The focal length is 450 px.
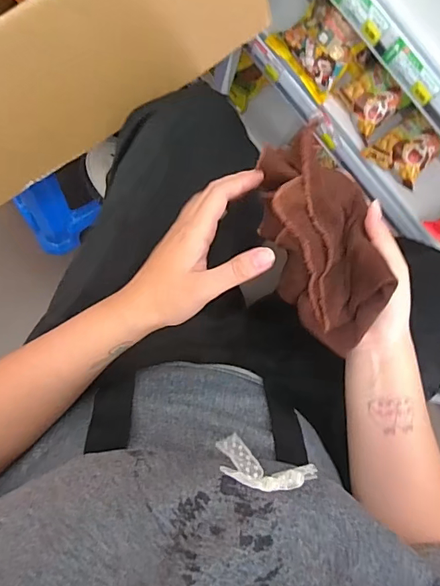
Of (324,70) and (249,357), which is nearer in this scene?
(249,357)

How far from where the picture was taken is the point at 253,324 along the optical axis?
0.534 meters

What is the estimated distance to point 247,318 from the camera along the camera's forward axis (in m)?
0.536

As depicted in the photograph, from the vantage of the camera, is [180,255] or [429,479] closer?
[180,255]

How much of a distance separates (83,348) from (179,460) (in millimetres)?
120

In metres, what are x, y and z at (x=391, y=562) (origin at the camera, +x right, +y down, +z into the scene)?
(0.103, 0.162, 0.271)

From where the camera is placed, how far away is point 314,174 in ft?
1.191

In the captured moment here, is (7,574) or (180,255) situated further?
(180,255)

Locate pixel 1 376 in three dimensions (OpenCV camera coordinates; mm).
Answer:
(-171, 65, 353)

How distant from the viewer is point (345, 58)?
704 mm

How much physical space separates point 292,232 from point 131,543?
0.813 feet

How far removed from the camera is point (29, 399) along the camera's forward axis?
35.8 cm

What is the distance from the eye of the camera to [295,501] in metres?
0.279

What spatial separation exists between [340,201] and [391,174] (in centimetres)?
41.2

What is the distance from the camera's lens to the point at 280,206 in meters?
0.362

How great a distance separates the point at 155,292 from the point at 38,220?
2.336 ft

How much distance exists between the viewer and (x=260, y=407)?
0.424 meters

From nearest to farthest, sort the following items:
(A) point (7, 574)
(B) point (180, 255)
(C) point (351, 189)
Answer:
(A) point (7, 574) < (B) point (180, 255) < (C) point (351, 189)

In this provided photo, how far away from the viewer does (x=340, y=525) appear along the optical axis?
27.3 cm

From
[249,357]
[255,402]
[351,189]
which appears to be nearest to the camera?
[351,189]

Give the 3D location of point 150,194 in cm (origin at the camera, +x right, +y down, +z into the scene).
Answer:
(-6.8, -9.6, 43.9)

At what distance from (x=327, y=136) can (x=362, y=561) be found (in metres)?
0.658

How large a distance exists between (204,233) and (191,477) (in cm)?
17.8
